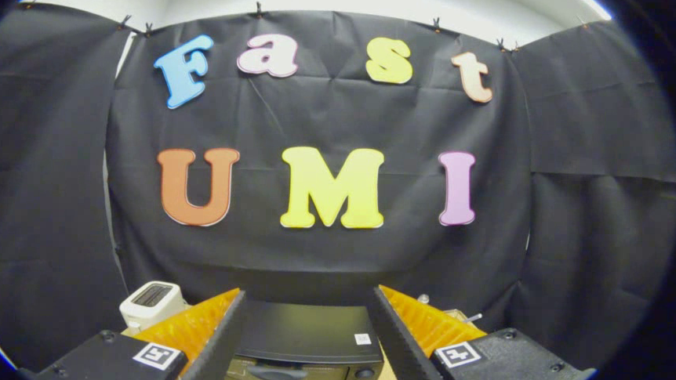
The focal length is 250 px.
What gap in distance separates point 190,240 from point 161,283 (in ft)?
0.767

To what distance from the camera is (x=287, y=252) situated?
2.734 ft

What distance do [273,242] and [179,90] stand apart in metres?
0.759

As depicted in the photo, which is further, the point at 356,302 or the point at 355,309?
the point at 356,302

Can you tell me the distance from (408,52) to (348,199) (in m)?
0.739

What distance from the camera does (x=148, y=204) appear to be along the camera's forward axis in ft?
2.424

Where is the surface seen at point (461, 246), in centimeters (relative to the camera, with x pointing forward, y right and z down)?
(92.6, 51.3, 26.0)

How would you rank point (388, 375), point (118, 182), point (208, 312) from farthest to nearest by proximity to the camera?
point (118, 182) > point (388, 375) > point (208, 312)

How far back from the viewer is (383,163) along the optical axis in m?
0.879

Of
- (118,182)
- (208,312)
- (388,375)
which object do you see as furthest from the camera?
(118,182)

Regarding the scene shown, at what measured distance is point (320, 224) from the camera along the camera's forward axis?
0.853 m

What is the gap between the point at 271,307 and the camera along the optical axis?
1.749ft

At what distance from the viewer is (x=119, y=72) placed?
644 millimetres

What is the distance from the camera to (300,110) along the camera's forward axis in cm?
82.9

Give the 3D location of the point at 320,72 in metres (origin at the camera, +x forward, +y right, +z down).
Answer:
(0.834, -0.054, -0.496)

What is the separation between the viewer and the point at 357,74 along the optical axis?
2.778ft

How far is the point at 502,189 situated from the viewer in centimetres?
92.4

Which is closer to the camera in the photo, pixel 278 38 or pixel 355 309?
pixel 355 309

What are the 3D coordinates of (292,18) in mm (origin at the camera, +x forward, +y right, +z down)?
(800, -160, -824)

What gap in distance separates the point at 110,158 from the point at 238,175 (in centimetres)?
57.4

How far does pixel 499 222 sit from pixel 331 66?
99.6 centimetres

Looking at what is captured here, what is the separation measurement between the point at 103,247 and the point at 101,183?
289 millimetres

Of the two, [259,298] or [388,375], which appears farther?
[259,298]
